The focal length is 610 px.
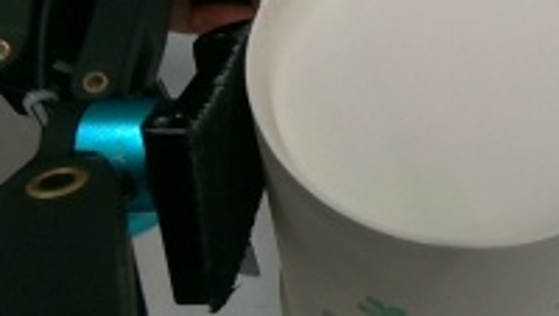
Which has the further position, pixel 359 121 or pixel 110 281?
pixel 359 121

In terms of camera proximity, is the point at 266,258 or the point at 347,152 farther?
the point at 266,258

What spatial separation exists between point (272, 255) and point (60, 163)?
6.89 inches

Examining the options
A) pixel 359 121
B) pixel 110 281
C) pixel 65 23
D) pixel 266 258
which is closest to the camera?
pixel 110 281

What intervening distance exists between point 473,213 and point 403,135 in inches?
0.53

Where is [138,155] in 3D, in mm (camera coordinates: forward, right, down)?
(81, -17, -1)

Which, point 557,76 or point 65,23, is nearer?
point 557,76

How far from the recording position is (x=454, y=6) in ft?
0.278

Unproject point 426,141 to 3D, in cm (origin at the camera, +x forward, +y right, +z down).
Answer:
(7.6, 1.9, -0.2)

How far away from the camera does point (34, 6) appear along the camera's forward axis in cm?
13.9

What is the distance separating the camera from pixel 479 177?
7.3 centimetres

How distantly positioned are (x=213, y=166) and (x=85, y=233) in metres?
0.021

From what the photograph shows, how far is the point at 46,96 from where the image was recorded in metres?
0.136

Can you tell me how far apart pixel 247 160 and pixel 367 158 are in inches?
0.88

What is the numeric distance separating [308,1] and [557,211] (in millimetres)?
46

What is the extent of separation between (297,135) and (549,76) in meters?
0.035

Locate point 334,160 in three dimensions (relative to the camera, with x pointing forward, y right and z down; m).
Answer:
(0.077, 0.007, 0.000)

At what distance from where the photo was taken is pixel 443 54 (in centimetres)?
8.2

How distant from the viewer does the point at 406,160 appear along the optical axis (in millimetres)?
76

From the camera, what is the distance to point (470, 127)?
0.250 feet

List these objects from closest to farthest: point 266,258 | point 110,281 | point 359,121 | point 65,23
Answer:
1. point 110,281
2. point 359,121
3. point 65,23
4. point 266,258

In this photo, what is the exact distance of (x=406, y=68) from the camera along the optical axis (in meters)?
0.082

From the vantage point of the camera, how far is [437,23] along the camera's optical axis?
8.4 cm
